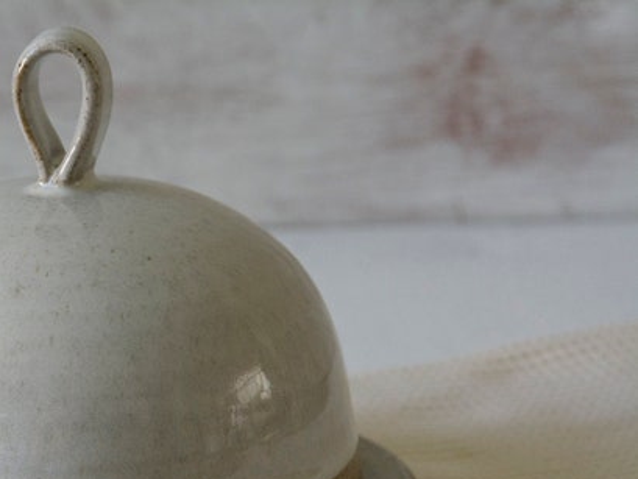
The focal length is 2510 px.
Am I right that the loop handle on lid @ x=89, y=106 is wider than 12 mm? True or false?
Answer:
True
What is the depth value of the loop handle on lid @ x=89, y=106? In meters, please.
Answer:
Approximately 0.579 m
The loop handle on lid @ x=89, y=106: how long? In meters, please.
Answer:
Approximately 0.037 m
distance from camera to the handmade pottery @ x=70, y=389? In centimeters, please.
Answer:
Approximately 55.1 cm
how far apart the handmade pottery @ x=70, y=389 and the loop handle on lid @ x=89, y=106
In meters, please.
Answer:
Approximately 0.071 m
